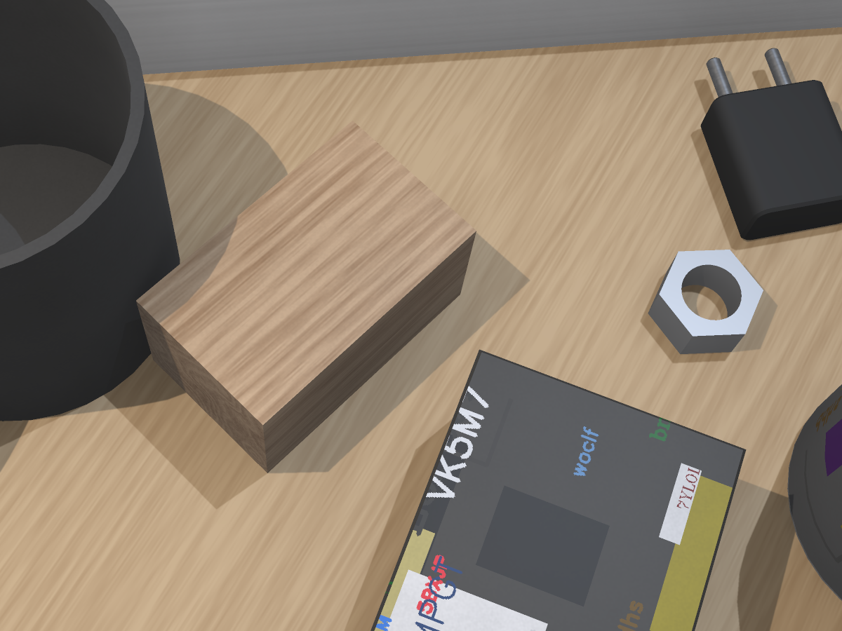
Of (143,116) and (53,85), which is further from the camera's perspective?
(53,85)

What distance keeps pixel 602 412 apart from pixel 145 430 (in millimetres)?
123

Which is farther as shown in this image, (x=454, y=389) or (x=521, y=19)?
(x=521, y=19)

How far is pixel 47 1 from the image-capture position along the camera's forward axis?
12.39 inches

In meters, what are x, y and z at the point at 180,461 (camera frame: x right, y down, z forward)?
(-0.063, 0.039, 0.352)

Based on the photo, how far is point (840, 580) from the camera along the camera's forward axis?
34.0cm

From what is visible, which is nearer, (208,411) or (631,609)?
(631,609)

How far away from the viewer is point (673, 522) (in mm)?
306

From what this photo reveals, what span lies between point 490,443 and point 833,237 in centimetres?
14.5

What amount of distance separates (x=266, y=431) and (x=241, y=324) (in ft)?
0.088

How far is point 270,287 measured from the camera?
33.0 centimetres

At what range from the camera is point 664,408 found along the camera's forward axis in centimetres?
36.9

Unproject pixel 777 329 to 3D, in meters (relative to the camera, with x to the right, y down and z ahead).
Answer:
(0.102, 0.004, 0.381)

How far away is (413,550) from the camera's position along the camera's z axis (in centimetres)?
29.9

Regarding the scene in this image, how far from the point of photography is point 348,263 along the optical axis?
33.5 cm

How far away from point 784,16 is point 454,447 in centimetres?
19.4

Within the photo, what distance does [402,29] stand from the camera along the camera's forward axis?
39.4 centimetres

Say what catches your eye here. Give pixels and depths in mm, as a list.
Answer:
- nut (713, 277): 378 mm
- block (307, 294): 330 mm
